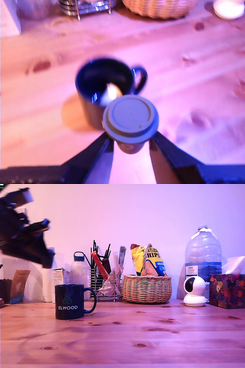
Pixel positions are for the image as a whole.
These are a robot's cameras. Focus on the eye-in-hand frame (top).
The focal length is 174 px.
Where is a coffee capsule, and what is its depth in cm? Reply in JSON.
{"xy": [131, 118], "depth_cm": 10.6}
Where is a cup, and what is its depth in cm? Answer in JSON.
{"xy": [100, 85], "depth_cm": 30.4}
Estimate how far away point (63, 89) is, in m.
0.335
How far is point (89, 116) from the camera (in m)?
0.270
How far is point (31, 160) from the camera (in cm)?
26.2
